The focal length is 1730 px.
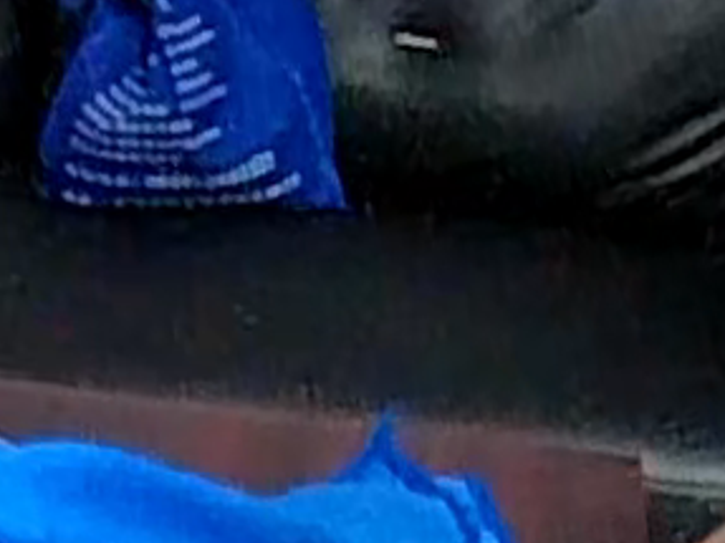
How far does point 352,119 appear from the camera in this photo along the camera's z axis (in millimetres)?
1769

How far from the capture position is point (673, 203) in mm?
1853

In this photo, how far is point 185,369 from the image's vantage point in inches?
78.89

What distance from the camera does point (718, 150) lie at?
71.01 inches

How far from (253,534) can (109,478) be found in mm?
36

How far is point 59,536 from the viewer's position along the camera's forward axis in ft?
1.224

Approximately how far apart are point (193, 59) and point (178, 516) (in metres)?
1.248

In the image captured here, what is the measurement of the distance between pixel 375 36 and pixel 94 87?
327mm

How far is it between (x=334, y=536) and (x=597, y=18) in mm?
1578

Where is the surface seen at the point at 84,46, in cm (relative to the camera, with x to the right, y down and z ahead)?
(-25.0, -20.2, 154.5)

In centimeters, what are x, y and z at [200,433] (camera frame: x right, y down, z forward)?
(-5.7, 5.7, 61.1)

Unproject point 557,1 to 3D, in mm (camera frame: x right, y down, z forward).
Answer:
(209, -292, 1892)

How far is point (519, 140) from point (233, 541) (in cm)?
157.9

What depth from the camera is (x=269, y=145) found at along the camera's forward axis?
5.347ft

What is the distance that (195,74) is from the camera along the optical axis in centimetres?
160.6

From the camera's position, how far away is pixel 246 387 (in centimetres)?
201.0

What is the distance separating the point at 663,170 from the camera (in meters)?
1.841
